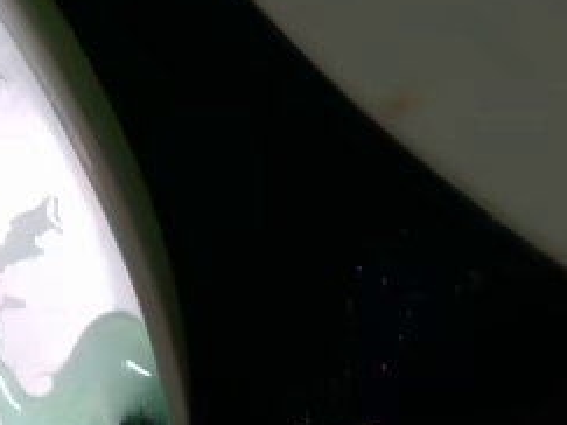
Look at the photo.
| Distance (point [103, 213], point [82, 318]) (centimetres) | 1.5 |
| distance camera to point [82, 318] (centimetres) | 8.4 |
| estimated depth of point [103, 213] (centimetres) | 7.7 |
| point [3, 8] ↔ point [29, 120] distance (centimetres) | 1.1 |
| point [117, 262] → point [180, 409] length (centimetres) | 1.8 |
